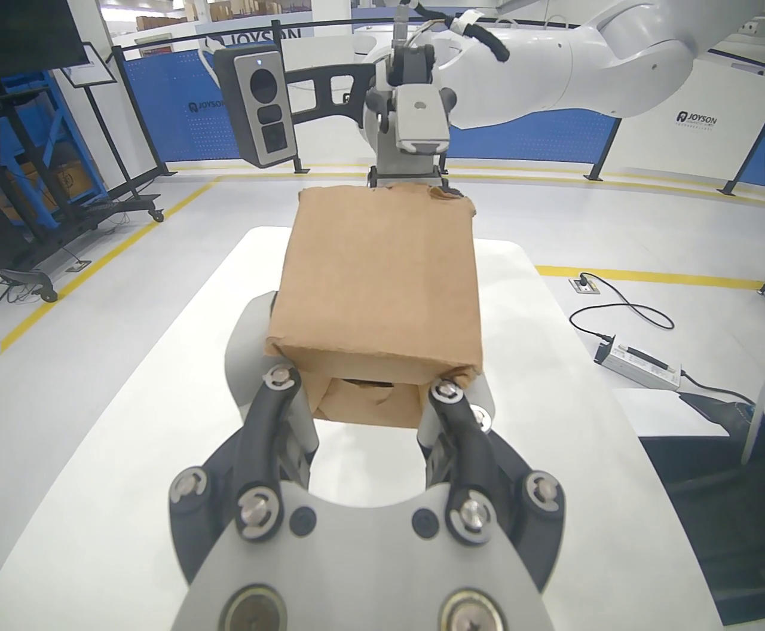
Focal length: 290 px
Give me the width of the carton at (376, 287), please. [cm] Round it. 7 cm
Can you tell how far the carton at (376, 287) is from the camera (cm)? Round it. 10 cm
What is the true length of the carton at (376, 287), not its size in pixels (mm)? 105 mm
